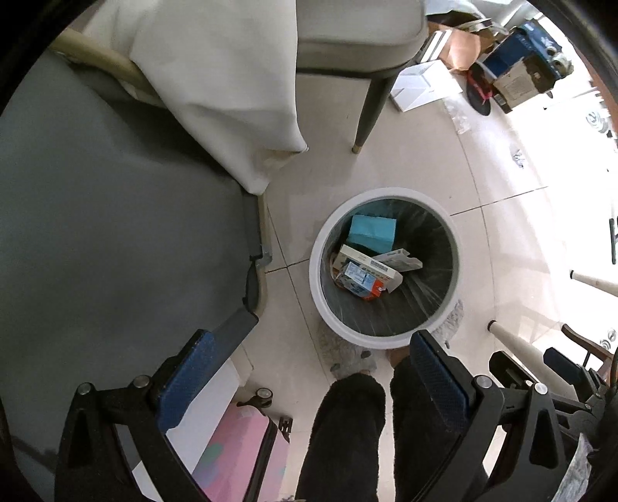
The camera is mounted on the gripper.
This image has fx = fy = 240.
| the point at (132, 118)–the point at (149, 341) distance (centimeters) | 23.9 |
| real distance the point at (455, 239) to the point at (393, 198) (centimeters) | 11.6 |
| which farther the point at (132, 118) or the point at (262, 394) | point at (262, 394) |
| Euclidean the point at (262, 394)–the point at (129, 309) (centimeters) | 58.3 |
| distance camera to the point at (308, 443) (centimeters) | 69.3 |
